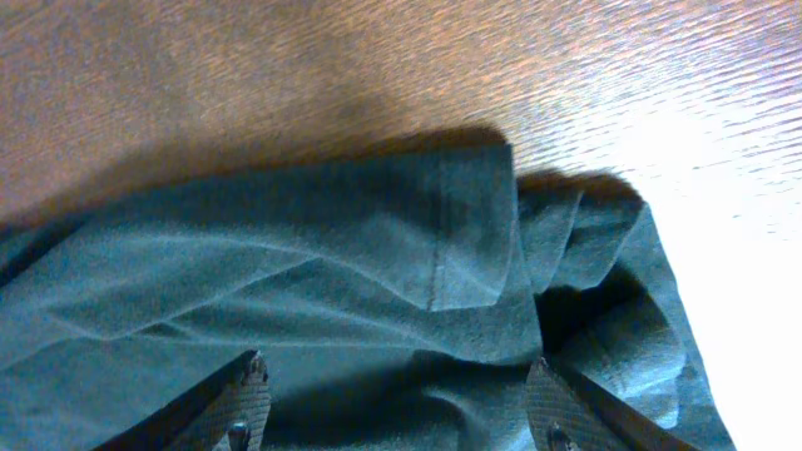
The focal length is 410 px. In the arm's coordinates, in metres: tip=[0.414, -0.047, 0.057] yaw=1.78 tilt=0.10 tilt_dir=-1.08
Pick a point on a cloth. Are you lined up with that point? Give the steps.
Cloth: pixel (402, 279)
Spot straight below the gripper: (410, 278)
Gap right in the picture ≈ -0.002 m
Gap up in the picture ≈ -0.001 m
Picture right, in the arm's axes = (cos(yaw), sin(yaw)) = (cos(1.78), sin(1.78)) = (-0.208, 0.978)
Picture up, in the arm's axes = (-sin(yaw), cos(yaw)) = (-0.978, -0.208)
Move = gap right × picture right + gap up × picture up = -0.002 × (-0.208, 0.978) + (-0.001) × (-0.978, -0.208) = (0.001, -0.002) m
Goal = tip + move = (0.414, -0.047) + (0.001, -0.002) = (0.415, -0.049) m
Distance to move = √(0.001² + (-0.002)²) = 0.002 m
Lined up (within 0.02 m)? 0.002 < 0.02, so yes
